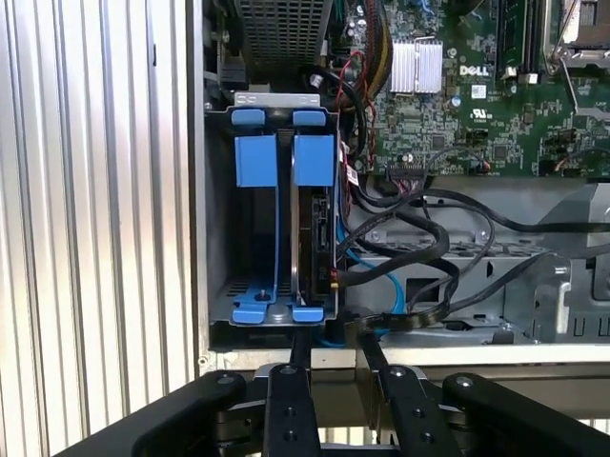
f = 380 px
The disk at pixel (315, 228) to point (163, 152), how far? Use a full sentence.

A straight line from the disk at pixel (315, 228) to point (163, 152) would be 8.1 inches long.

Quick check: how far is point (381, 119) from point (427, 49)? Use a full sentence.

Taking depth into account, point (381, 119) and point (427, 49) are 2.7 inches apart.

Tell me if the disk at pixel (315, 228) is farther away than point (180, 132). Return a boolean.

False

Estimate the camera's range to point (274, 429). Tell me briefly.

The range from the camera to point (274, 429) is 3.4 inches.

Which is farther from the spot the photo was taken from, point (427, 49) or point (194, 41)? Use a full sentence.

Of the two, point (427, 49) and point (194, 41), the farther is point (427, 49).

